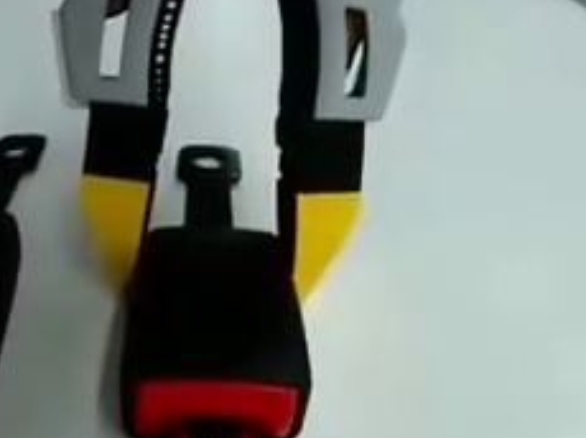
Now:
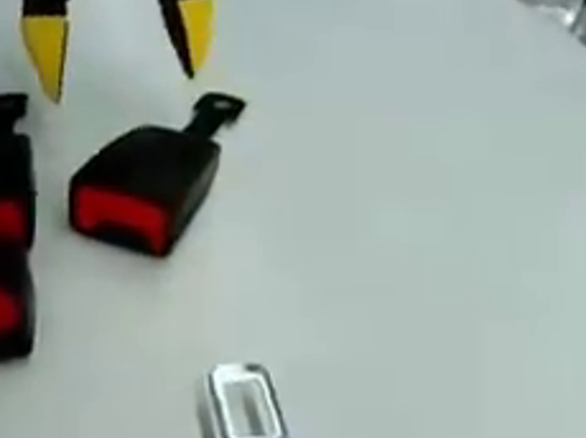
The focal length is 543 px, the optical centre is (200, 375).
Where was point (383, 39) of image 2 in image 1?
[516, 97]
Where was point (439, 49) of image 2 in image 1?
[578, 116]
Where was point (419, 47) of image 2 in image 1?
[556, 110]
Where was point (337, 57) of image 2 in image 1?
[462, 117]
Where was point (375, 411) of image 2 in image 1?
out of view
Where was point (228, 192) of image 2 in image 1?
hidden
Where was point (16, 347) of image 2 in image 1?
out of view
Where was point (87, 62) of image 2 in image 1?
hidden
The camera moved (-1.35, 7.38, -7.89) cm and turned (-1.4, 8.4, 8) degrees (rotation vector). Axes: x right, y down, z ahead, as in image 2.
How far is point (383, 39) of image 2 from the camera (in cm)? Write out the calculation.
Same point in image 1: (516, 97)
Lens distortion: too large to triangulate
Estimated depth ≈ 45.9 cm
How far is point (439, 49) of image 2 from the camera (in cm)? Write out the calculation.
Same point in image 1: (578, 116)
Lens distortion: too large to triangulate
Estimated depth ≈ 47.7 cm
